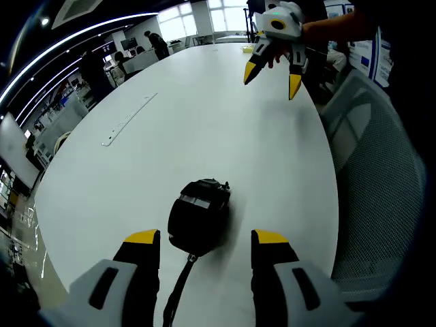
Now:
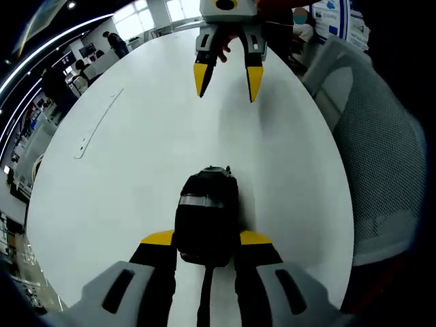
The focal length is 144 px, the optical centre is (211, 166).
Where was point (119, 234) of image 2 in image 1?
[127, 214]
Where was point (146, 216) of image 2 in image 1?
[154, 204]
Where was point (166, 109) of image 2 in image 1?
[192, 120]
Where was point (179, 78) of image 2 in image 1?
[209, 93]
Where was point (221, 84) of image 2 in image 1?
[244, 106]
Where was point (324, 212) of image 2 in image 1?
[307, 239]
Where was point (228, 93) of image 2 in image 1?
[248, 116]
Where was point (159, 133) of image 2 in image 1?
[181, 140]
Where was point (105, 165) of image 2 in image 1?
[130, 156]
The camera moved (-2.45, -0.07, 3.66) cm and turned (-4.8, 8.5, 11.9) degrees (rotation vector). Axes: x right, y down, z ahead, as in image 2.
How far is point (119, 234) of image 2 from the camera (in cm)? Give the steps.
In image 1: (127, 214)
Lens distortion: too large to triangulate
Depth ≈ 16.5 cm
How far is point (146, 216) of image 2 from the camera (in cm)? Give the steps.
In image 1: (154, 204)
Lens distortion: too large to triangulate
Depth ≈ 17.6 cm
